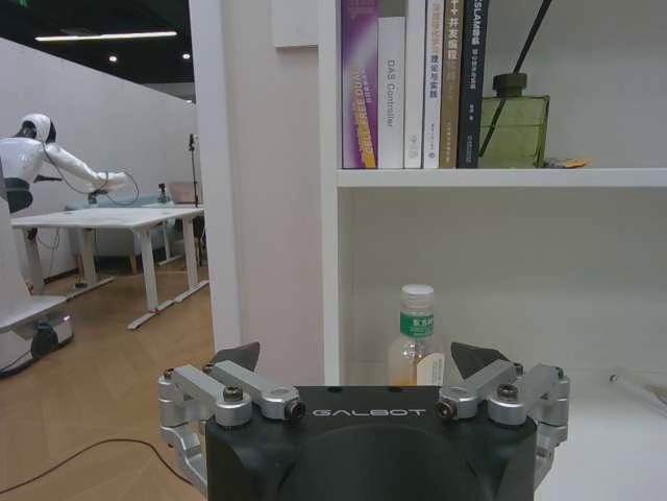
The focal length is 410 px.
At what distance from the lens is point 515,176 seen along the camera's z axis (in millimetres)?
424

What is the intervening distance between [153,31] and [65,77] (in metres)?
1.884

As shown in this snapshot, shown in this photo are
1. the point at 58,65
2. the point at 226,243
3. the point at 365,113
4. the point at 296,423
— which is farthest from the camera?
the point at 58,65

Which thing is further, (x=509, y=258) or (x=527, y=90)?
(x=509, y=258)

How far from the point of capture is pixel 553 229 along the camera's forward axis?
66.1 centimetres

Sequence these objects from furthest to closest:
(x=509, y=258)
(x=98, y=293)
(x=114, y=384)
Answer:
1. (x=98, y=293)
2. (x=114, y=384)
3. (x=509, y=258)

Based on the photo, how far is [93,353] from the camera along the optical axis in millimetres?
2470

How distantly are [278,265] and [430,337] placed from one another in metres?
0.332

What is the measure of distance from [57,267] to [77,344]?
1765 mm

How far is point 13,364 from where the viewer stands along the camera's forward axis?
2184mm

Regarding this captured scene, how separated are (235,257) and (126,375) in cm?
186.1

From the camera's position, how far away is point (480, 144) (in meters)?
0.532

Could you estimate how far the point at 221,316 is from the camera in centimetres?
76.0

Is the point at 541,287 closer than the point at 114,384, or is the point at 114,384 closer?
the point at 541,287

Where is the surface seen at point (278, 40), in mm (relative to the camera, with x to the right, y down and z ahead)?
(-89, -341, 647)

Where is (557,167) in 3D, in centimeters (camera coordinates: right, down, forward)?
(25.6, -10.1, 46.9)

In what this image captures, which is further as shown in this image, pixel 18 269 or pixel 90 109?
pixel 90 109

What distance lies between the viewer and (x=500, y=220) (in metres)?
0.668

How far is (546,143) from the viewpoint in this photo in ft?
2.085

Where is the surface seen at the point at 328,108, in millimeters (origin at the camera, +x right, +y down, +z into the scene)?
(-6, -155, 430)

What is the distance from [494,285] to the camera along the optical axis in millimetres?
693

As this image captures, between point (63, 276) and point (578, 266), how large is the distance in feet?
14.924

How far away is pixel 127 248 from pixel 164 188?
77.2 centimetres
